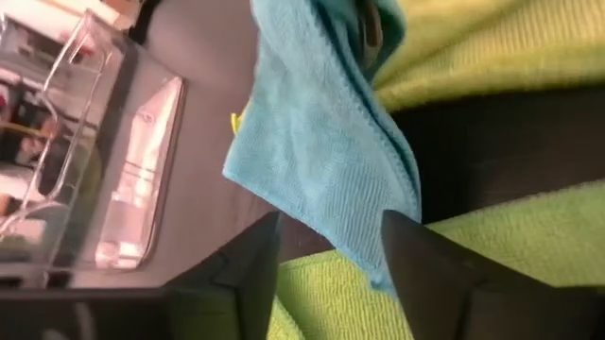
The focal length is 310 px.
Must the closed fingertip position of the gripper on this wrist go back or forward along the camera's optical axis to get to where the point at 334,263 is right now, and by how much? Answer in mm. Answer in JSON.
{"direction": "forward", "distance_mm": 41}

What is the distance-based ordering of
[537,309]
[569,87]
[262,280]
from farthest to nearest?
[569,87] → [262,280] → [537,309]

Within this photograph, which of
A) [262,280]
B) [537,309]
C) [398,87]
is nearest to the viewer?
[537,309]

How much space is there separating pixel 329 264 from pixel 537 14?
5.38 inches

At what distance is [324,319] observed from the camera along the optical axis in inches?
5.59

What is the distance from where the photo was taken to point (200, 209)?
25.6 centimetres

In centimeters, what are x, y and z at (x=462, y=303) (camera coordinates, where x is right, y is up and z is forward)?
(3.2, -2.7, 6.1)

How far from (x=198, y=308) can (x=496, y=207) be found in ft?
0.369

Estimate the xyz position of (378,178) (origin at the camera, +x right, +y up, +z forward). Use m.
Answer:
(0.031, -0.002, 0.131)

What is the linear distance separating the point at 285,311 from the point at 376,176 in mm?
80

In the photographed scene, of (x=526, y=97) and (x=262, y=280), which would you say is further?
(x=526, y=97)

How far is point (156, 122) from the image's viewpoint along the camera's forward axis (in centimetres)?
39.1

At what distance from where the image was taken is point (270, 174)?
0.599 ft

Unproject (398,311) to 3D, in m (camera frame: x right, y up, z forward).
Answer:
(0.038, -0.056, 0.123)

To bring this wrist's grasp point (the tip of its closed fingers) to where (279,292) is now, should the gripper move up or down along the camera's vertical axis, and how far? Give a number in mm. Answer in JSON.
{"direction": "down", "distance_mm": 45}

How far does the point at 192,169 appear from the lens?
11.36 inches

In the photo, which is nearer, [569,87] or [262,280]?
[262,280]

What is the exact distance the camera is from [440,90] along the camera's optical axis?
5.41 inches

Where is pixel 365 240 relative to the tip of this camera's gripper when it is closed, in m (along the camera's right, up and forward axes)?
(0.016, -0.011, 0.025)

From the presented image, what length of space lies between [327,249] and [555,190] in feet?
0.327

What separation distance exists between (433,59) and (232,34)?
0.823ft

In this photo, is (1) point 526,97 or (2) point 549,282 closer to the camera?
(2) point 549,282

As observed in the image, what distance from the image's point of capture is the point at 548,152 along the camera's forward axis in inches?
4.35

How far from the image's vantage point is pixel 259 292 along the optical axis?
0.075 meters

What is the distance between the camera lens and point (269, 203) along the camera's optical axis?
185mm

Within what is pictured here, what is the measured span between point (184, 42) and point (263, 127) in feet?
1.029

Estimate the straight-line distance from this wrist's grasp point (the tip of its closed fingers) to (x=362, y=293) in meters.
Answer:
0.046
